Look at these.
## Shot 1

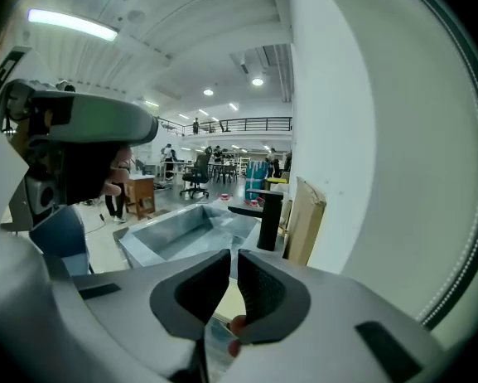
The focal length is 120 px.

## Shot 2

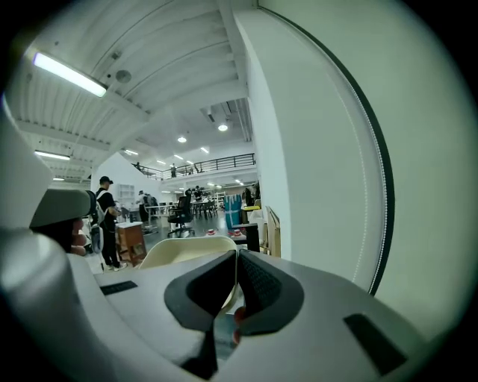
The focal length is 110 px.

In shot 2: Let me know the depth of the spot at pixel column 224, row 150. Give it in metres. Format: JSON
{"estimate_m": 6.22}
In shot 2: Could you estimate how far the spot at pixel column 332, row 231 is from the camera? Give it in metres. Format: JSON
{"estimate_m": 0.16}
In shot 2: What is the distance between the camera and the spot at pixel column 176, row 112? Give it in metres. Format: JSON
{"estimate_m": 1.58}
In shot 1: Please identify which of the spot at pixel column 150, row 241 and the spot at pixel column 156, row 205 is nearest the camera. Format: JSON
{"estimate": "spot at pixel column 150, row 241"}
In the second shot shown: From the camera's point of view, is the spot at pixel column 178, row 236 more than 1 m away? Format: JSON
{"estimate": true}
